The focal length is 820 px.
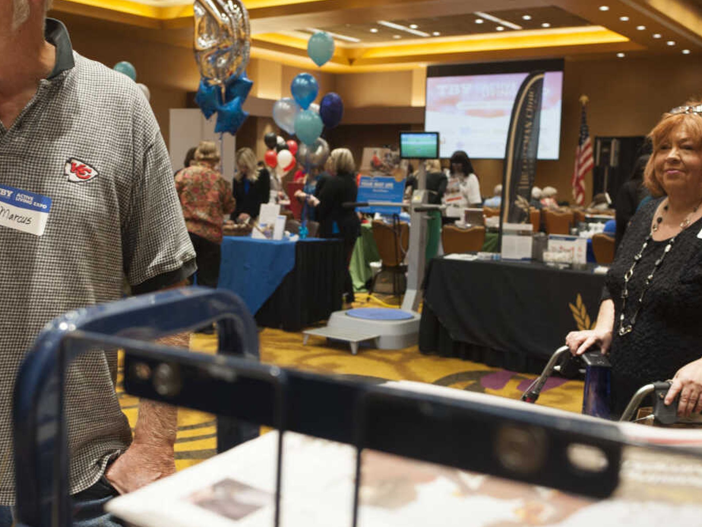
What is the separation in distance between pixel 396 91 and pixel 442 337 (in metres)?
13.1

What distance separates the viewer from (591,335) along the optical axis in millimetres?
2196

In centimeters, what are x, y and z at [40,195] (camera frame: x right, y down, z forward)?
(-39, -9, 100)

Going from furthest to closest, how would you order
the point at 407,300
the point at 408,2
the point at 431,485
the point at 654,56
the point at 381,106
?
the point at 381,106, the point at 654,56, the point at 408,2, the point at 407,300, the point at 431,485

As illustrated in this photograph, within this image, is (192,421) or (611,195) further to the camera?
(611,195)

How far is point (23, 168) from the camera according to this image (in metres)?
1.01

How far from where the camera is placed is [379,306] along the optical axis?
25.4ft

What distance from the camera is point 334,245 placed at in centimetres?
668

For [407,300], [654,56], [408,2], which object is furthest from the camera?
[654,56]

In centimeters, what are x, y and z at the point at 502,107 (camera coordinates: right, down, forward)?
(290, -302, 1631)

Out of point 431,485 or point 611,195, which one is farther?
point 611,195

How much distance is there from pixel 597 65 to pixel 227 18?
11.6 meters

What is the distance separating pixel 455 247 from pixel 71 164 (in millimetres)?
7389

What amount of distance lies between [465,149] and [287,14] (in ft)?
21.0

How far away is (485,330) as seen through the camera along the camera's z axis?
5528 millimetres

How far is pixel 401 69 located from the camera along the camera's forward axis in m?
18.1

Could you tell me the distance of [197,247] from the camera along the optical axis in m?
6.13

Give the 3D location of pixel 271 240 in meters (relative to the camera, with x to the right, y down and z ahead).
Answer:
(-0.60, -0.18, 6.16)

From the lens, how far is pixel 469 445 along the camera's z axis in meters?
0.31

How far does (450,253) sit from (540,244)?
2.49m

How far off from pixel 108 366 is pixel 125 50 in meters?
14.1

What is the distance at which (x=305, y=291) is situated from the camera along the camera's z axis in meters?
6.40

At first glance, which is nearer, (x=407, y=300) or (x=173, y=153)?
(x=407, y=300)
